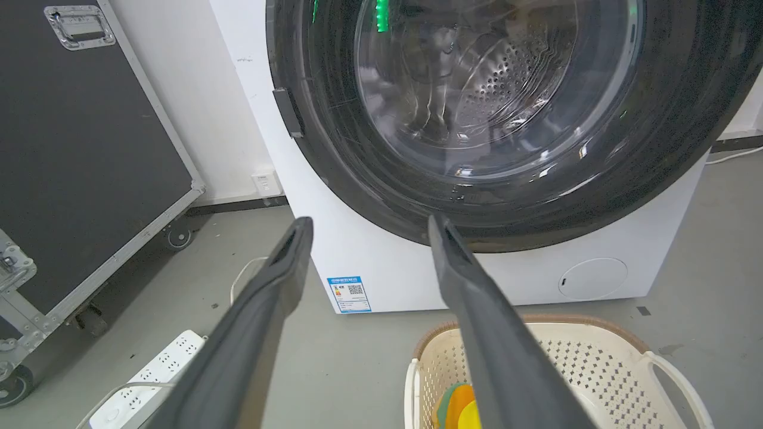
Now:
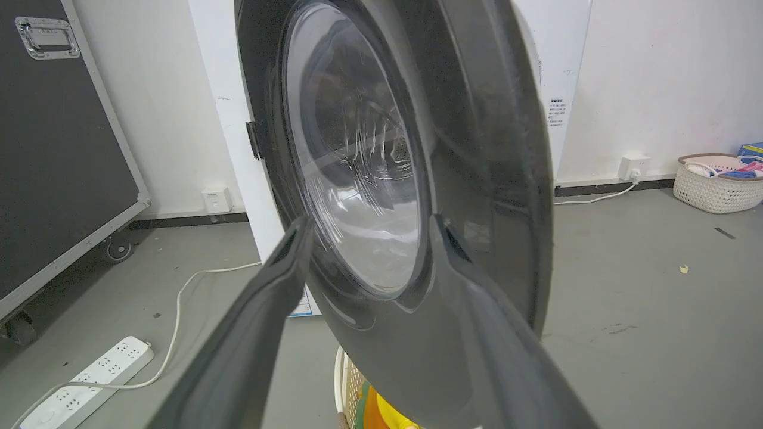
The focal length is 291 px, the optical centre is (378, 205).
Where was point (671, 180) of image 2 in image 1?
out of view
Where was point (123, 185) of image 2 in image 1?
[172, 174]
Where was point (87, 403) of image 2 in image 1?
[148, 402]
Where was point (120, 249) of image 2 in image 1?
[180, 237]
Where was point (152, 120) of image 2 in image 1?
[195, 103]
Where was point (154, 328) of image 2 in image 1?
[212, 319]
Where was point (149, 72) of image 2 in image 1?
[185, 51]
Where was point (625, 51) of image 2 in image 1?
out of view
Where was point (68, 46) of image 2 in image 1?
[102, 33]
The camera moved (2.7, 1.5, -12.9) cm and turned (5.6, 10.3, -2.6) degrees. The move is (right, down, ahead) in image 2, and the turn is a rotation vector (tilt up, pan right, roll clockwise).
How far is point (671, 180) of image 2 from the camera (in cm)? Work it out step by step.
In image 1: out of view, so can't triangulate
Depth by eye ~ 114.2 cm
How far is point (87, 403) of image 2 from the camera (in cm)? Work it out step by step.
In image 1: (148, 402)
Lens distortion: too large to triangulate
Depth by eye ~ 55.0 cm
